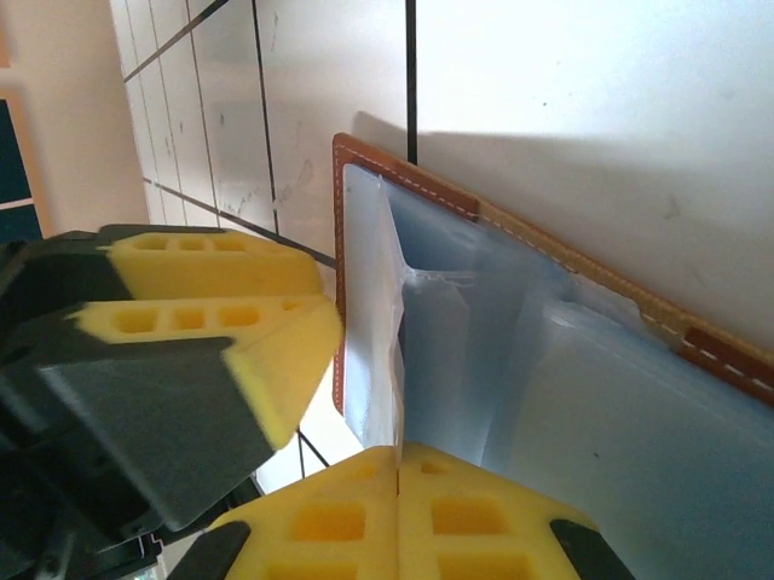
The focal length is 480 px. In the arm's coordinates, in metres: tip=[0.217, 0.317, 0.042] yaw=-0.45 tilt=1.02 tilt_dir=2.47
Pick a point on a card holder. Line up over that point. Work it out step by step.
Card holder: pixel (530, 369)
Spot straight below the gripper: (483, 435)
Offset right in the picture: about 0.011 m
Offset up in the picture: about 0.020 m
Picture right, in the arm's axes = (cos(yaw), sin(yaw)) = (cos(-0.45), sin(-0.45)) = (0.900, -0.435)
Picture up, in the arm's axes = (-sin(yaw), cos(yaw)) = (0.435, 0.900)
Move = offset right * picture right + offset up * picture up = 0.011 * (0.900, -0.435) + 0.020 * (0.435, 0.900) = (0.019, 0.013) m
Goal = tip + move = (0.217, 0.317) + (0.019, 0.013) = (0.236, 0.330) m
Distance to move = sqrt(0.019^2 + 0.013^2) = 0.023 m
Lined up already (within 0.02 m)? 0.023 >= 0.02, so no
